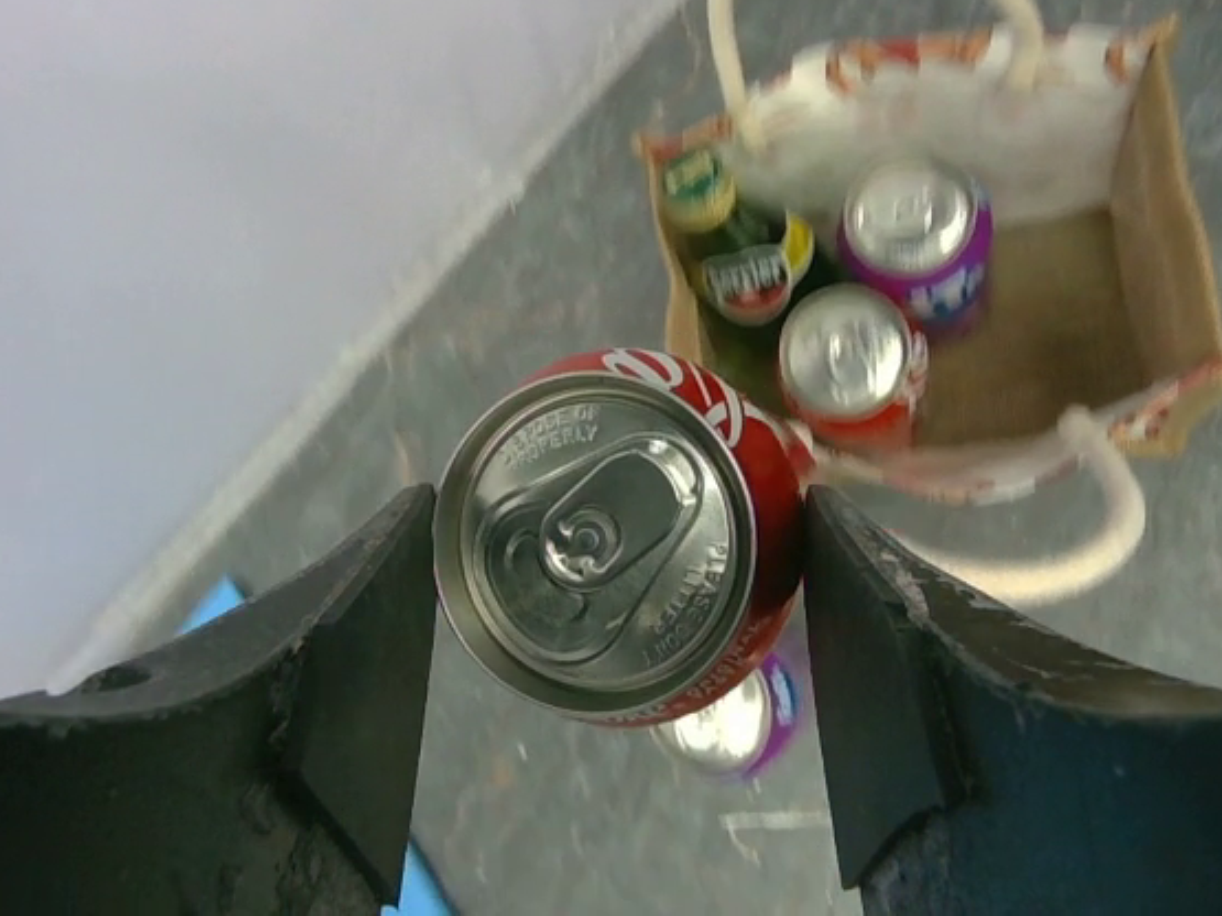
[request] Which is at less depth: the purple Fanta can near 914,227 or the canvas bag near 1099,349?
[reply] the purple Fanta can
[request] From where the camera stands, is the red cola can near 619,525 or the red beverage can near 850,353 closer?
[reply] the red cola can
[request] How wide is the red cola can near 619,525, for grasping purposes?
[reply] 6.0 centimetres
